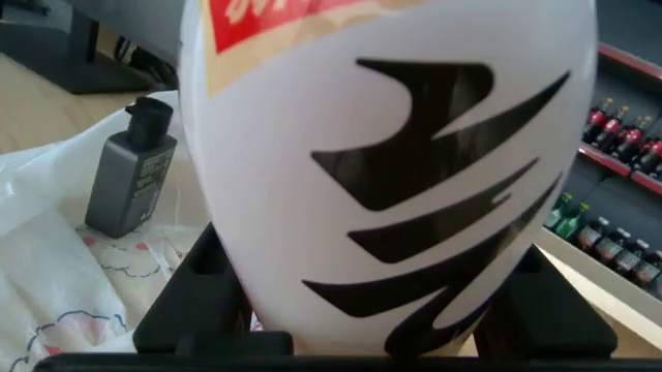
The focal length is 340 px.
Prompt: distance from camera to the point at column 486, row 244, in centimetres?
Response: approx. 6.0 cm

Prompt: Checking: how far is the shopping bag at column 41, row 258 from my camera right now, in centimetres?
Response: approx. 27.2 cm

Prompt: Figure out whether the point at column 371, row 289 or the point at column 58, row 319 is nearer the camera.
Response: the point at column 371, row 289

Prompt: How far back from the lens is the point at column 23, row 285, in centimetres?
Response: approx. 24.9 cm

